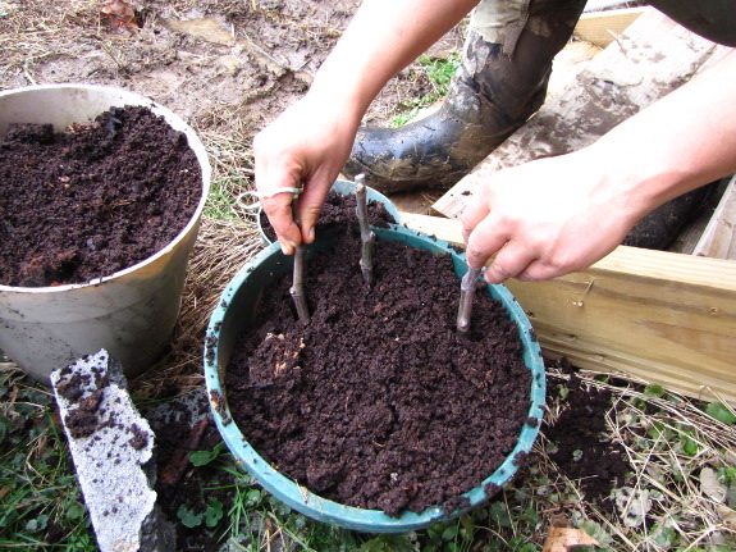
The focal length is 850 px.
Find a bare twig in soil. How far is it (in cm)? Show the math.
Position in the image: (298, 276)
Endpoints: (295, 197), (301, 320)
Apparent span = √((301 - 295)² + (320 - 197)²) = 123 px
Real span ≈ 11.0 cm
Depth = focal length · real span / apparent span = 850 · 11.0 / 123 = 76.0 cm
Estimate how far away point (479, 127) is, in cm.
111.0
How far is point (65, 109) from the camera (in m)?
0.925
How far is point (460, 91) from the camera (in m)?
1.101
